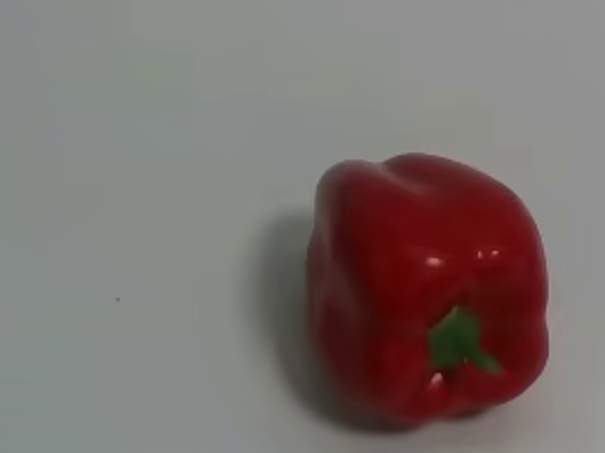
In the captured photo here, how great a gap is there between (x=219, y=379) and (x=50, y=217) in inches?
3.71

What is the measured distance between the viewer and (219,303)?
487 mm

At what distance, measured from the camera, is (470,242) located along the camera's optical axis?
0.430 metres

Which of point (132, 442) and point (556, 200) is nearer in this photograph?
point (132, 442)

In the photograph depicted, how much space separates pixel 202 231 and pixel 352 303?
9.3 centimetres

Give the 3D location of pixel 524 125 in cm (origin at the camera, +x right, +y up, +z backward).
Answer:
(8.4, 3.8, -55.5)

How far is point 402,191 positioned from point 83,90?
16.4 cm

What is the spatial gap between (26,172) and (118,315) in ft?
0.253

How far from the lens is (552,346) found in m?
0.484

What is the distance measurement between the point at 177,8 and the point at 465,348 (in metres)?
0.223

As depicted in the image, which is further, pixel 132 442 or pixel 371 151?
pixel 371 151

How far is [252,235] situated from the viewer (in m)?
0.509

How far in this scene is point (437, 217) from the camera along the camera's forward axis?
0.435 m

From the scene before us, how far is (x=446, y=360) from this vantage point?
0.437 meters

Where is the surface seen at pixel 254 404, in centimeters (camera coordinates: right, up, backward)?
(-1.6, -5.8, -45.9)

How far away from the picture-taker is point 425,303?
0.424 meters

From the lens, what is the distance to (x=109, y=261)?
0.496m

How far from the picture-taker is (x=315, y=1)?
598 millimetres

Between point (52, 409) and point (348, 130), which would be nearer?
point (52, 409)

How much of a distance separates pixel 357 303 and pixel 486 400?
5.3 centimetres

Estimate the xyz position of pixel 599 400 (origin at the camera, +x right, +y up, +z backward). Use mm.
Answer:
(96, -57, -470)
